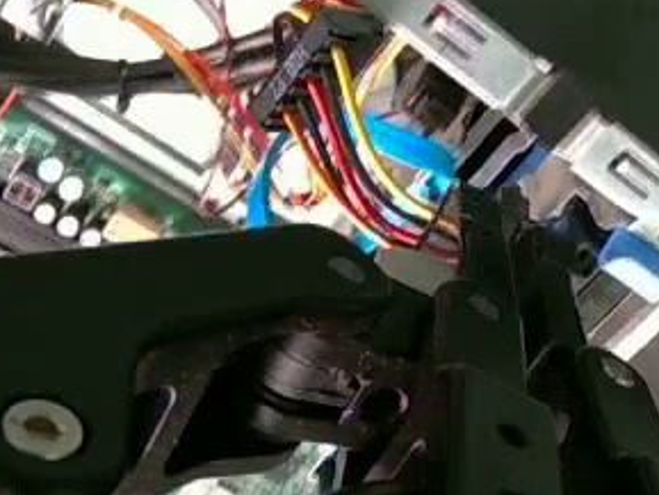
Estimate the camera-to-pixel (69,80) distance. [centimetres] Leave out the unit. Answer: 28.2
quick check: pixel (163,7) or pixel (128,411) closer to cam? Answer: pixel (128,411)
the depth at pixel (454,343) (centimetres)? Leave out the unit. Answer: 10.8
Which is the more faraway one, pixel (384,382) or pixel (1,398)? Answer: pixel (384,382)
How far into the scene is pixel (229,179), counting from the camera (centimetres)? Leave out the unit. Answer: 34.7
